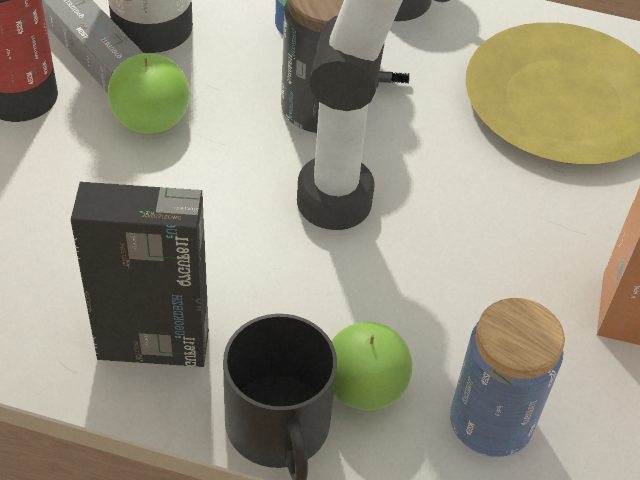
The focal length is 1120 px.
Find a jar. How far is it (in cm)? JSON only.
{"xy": [506, 376], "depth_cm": 82.3}
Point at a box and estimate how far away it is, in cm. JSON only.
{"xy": [143, 272], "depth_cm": 85.1}
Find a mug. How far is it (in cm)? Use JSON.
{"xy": [281, 378], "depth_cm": 94.5}
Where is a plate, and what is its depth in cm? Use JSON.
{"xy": [559, 92], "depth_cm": 118.3}
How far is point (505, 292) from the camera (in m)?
1.019
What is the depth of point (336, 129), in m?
0.968
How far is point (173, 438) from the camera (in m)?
0.909
